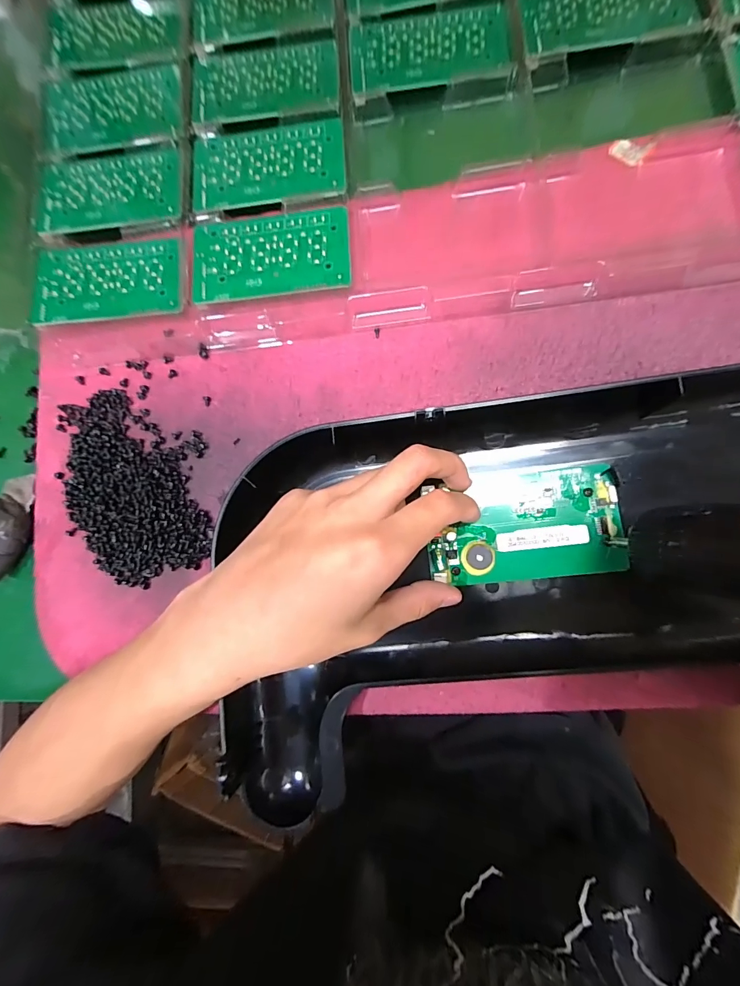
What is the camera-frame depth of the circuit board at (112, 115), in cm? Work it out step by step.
Edge pixels: (44, 121), (182, 100)
Physical size parallel to the image plane ≈ 10.4 cm
Size in pixels = √((182 − 44)² + (121 − 100)²) = 140 px
Focal length ≈ 400 px
Distance = focal length × physical size / size in pixels = 400 × 10.4 / 140 = 29.7 cm
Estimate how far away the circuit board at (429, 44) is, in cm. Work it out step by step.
Edge pixels: (351, 62), (508, 37)
Physical size parallel to the image plane ≈ 11.1 cm
Size in pixels = √((508 − 351)² + (62 − 37)²) = 159 px
Distance = focal length × physical size / size in pixels = 400 × 11.1 / 159 = 27.9 cm
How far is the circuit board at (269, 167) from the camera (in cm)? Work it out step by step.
Edge pixels: (192, 178), (344, 155)
Physical size parallel to the image plane ≈ 10.6 cm
Size in pixels = √((344 − 192)² + (178 − 155)²) = 154 px
Distance = focal length × physical size / size in pixels = 400 × 10.6 / 154 = 27.5 cm
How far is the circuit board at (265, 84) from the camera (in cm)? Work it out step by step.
Edge pixels: (192, 95), (338, 74)
Physical size parallel to the image plane ≈ 10.8 cm
Size in pixels = √((338 − 192)² + (95 − 74)²) = 148 px
Distance = focal length × physical size / size in pixels = 400 × 10.8 / 148 = 29.2 cm
